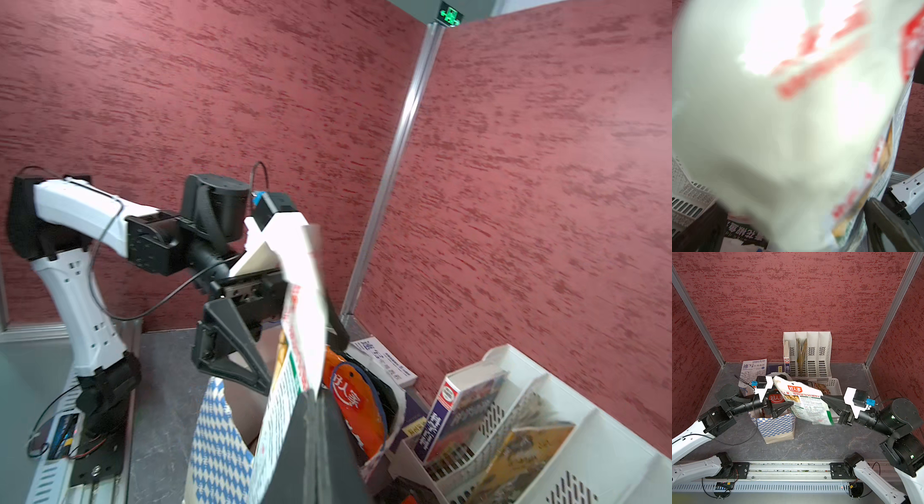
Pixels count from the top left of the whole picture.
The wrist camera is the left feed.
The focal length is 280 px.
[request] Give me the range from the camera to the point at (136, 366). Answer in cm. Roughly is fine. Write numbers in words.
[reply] Forty-eight centimetres
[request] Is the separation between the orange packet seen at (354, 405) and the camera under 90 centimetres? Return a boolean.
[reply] True
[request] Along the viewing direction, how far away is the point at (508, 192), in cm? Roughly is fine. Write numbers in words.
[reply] Sixty-nine centimetres
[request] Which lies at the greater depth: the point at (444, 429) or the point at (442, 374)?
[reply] The point at (442, 374)
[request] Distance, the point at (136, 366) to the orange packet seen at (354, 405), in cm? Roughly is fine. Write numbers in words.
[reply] Thirty-nine centimetres
